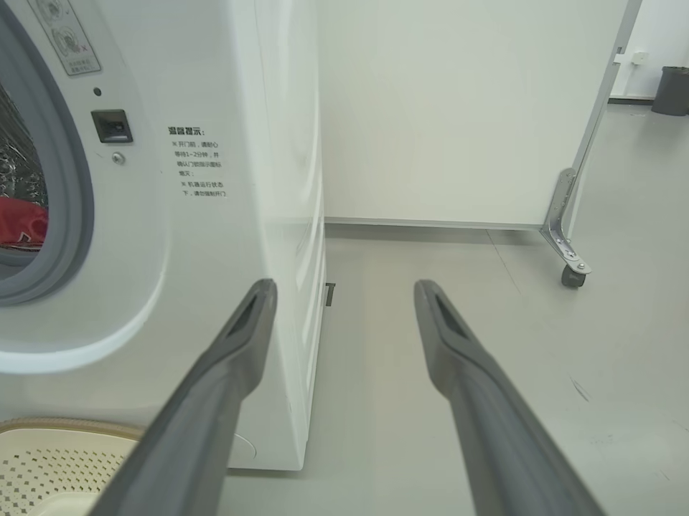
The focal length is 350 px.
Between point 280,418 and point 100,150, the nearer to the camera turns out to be point 100,150.
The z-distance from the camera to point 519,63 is 68.7 cm.
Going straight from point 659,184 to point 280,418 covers 162.6 cm.
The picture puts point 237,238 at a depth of 23.9 cm.
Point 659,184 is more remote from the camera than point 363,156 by 50.2 cm.
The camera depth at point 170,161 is 20.7 cm.
